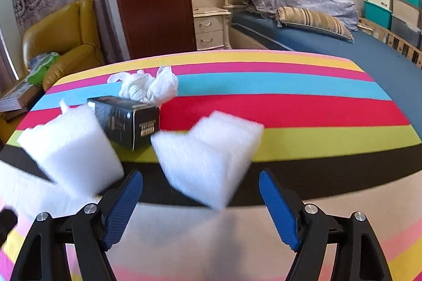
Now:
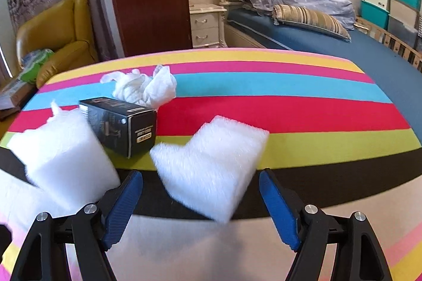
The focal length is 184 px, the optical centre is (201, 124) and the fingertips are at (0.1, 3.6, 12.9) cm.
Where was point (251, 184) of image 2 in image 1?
[248, 175]
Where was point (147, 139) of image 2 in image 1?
[150, 133]
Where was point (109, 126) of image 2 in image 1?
[115, 121]
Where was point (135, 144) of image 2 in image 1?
[139, 137]
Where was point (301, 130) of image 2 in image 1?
[299, 125]
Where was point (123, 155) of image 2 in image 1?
[127, 148]
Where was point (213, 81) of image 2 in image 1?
[214, 81]
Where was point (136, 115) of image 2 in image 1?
[140, 110]
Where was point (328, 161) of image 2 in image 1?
[325, 155]
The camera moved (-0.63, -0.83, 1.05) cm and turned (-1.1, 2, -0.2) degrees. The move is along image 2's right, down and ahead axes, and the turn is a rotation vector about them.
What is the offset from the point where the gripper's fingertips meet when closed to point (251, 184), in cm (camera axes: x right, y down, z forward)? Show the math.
Match in image 1: (248, 175)
Lens distortion: too large to triangulate
Estimated depth ≈ 14.1 cm
Right of the camera ≈ 4.1 cm
Down from the camera ≈ 4.9 cm
Offset = (right, down, depth) - fingertips = (4.1, 4.9, 14.1) - (0.1, 3.6, 12.9) = (4.0, 1.3, 1.2) cm
Would the fingertips close on that exact spot? maybe
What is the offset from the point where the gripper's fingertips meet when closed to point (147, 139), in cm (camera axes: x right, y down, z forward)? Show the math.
Match in image 1: (150, 133)
Lens distortion: small
Corrected for the turn = (150, 133) rotated by (1.1, -2, 0.2) degrees = (143, 129)
Shift in y = 129 - 139 = -10 px
Pixels from centre = 129 - 124 = 5 px
Depth = (focal length · move down - pixels from centre · move ahead) / shift = (184 · (-0.83) - 5 · 1.05) / (-10) = (-152.72 - 5.25) / (-10) = -157.97 / (-10) = 15.8 cm
Right of the camera ≈ -4.8 cm
Down from the camera ≈ 1.3 cm
Offset = (right, down, depth) - fingertips = (-4.8, 1.3, 15.8) - (0.1, 3.6, 12.9) = (-4.9, -2.3, 2.9) cm
Would the fingertips close on that exact spot? no
